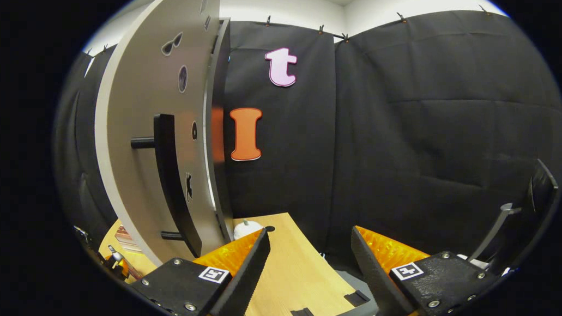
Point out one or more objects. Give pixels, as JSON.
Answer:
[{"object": "black stand", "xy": [530, 201]}]

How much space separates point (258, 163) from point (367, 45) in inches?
43.54

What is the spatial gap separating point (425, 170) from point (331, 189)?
721 millimetres

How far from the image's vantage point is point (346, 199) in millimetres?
1071

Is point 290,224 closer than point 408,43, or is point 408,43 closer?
point 408,43

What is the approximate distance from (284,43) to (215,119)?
86.4cm

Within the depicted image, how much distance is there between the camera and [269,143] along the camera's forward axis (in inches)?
40.96

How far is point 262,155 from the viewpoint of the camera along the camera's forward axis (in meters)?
1.044

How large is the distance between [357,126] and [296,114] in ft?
1.266

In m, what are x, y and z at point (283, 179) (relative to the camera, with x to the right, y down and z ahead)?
(0.015, 0.156, 1.107)

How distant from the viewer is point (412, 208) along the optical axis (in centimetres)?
62.1

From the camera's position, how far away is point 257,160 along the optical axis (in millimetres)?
1044

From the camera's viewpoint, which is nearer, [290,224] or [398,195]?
[398,195]

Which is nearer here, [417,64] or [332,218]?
[417,64]

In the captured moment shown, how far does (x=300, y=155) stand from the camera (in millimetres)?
1101

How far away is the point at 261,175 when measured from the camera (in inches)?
41.99

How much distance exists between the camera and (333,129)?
1.115 m

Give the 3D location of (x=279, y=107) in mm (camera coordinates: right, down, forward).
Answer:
(-13, -342, 1012)
